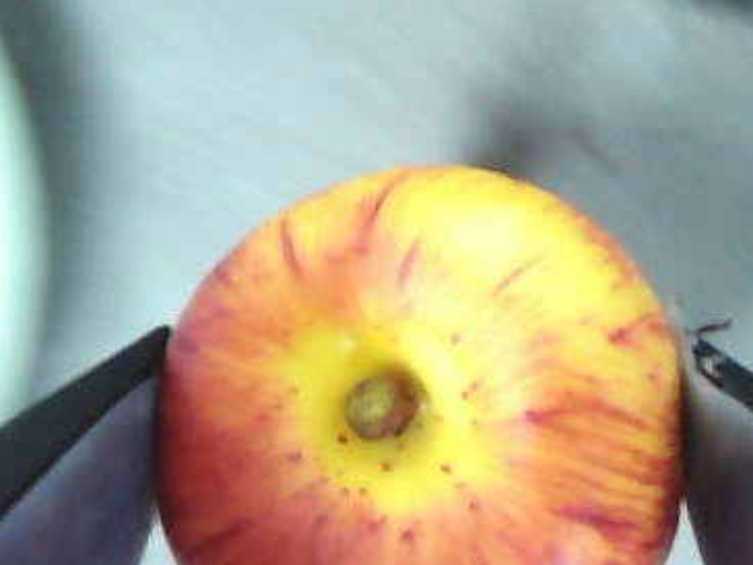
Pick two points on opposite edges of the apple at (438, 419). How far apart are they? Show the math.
Real size ~ 6.2 cm
Edges: (159, 419), (679, 419)
Apparent size = 679 - 159 = 520 px
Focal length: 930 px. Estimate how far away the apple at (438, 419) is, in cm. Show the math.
Distance = focal length * real size / apparent size = 930 * 6.2 / 520 = 11.1 cm
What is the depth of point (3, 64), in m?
0.23
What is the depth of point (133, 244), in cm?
22.1
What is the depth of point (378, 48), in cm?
21.8
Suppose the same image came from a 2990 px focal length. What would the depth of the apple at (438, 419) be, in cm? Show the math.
Distance = focal length * real size / apparent size = 2990 * 6.2 / 520 = 35.6 cm
